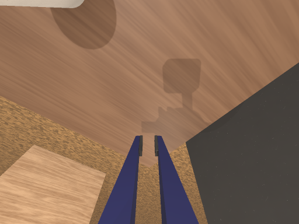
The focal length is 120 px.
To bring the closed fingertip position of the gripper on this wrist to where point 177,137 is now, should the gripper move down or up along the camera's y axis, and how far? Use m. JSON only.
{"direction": "down", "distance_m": 0.033}

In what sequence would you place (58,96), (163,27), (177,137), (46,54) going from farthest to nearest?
(177,137) → (58,96) → (46,54) → (163,27)

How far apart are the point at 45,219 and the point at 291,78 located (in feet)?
5.736

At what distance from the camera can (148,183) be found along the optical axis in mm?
1660

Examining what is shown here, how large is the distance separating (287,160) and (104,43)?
449 millimetres

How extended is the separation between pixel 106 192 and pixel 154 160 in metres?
2.042

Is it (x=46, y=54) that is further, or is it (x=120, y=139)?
(x=120, y=139)

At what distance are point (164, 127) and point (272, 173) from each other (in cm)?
29.1

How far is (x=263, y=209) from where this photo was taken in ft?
0.884

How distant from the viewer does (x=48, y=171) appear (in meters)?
1.212

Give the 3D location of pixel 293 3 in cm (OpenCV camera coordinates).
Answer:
(16.1, -12.1, 13.5)

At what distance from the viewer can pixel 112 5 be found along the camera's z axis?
0.142 metres

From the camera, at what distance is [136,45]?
0.538 feet

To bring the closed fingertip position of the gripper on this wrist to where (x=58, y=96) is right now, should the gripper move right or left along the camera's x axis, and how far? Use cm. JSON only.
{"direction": "left", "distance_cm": 15.9}

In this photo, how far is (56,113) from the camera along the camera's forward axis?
9.19 inches

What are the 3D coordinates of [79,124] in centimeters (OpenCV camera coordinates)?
(-14.3, 2.4, 24.6)

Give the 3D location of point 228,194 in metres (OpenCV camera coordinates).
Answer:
(0.219, 0.230, 0.337)

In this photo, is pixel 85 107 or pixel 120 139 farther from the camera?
pixel 120 139

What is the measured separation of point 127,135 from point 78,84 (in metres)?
0.133

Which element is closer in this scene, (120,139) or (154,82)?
(154,82)

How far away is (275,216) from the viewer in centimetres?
25.1

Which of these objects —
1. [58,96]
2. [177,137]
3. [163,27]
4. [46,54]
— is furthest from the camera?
[177,137]

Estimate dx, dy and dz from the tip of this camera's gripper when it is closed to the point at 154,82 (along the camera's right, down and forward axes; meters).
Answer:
(0.009, -0.069, 0.093)

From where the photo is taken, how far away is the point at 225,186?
352mm

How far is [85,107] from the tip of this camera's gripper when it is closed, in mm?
174

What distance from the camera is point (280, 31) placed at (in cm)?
15.0

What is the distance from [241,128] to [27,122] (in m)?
1.597
